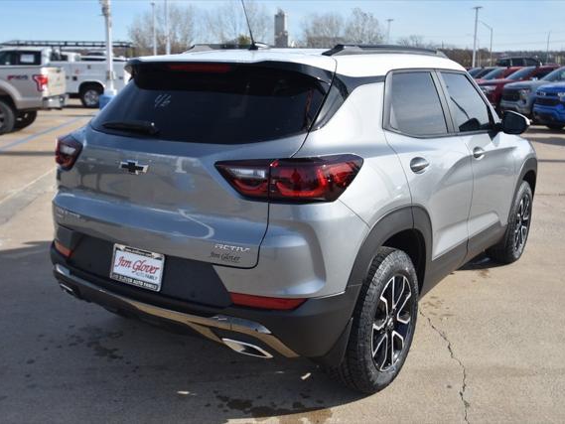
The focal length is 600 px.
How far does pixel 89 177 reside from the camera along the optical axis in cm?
307

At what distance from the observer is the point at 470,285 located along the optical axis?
486cm

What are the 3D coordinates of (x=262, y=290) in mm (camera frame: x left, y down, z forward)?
(85, 337, 2582)

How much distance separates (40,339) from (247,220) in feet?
6.55

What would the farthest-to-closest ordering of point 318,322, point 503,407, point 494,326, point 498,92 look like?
point 498,92
point 494,326
point 503,407
point 318,322

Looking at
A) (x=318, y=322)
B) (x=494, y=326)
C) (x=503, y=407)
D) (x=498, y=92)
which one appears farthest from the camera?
(x=498, y=92)

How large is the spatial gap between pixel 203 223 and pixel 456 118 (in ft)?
6.87

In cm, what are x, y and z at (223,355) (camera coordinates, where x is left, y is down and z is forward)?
(36, 87, 365)

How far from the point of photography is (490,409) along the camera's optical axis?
3108 mm

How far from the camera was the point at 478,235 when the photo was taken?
4.21 m

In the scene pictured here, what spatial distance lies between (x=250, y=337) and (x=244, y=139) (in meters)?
0.87

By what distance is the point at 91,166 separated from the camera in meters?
3.05

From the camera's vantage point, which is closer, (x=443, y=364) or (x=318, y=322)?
(x=318, y=322)

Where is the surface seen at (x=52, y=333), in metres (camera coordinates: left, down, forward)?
(1.49, 0.78, 3.89)

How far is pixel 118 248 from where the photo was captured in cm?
293

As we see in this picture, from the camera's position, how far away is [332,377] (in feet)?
10.2

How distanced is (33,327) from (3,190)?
4.66 meters

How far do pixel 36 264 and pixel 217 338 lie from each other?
10.0 ft

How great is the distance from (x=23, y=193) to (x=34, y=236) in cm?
216

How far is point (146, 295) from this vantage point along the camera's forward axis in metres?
2.83

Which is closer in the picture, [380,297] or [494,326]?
[380,297]

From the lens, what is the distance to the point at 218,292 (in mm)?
2656
